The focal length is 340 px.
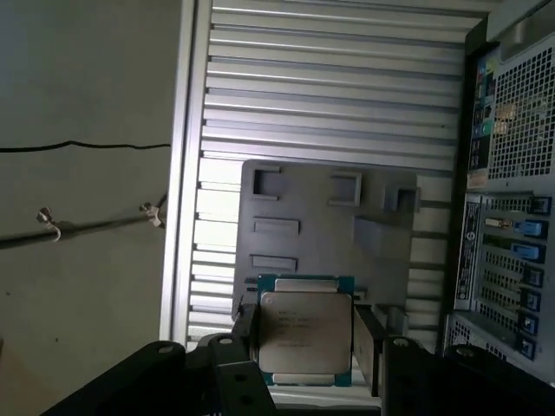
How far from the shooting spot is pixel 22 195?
1280mm

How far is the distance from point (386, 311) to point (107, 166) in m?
1.181

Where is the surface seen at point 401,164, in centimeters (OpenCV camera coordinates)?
(15.5, -6.0, 42.8)

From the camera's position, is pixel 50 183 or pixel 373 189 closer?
pixel 373 189

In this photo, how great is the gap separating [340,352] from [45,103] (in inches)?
58.97

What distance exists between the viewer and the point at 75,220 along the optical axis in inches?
50.44

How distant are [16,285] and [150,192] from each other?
25.09 inches

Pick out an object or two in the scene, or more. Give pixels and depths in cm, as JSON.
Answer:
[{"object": "cpu", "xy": [305, 334], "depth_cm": 15.8}, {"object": "case", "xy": [503, 216], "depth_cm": 36.6}, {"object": "grey tray", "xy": [320, 212], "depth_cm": 42.7}, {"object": "slatted table", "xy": [329, 105], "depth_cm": 42.7}]

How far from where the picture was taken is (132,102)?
125.9 cm

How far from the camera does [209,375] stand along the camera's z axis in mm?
107

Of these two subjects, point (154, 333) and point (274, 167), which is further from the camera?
point (154, 333)

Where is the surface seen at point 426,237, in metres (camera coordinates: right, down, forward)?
(0.187, 0.033, 0.432)

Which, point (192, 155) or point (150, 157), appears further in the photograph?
point (150, 157)

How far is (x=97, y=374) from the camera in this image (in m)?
1.326

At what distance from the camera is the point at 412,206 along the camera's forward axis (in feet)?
1.295

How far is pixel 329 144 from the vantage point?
1.409ft

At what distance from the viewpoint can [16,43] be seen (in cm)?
125.7

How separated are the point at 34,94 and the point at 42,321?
2.819ft
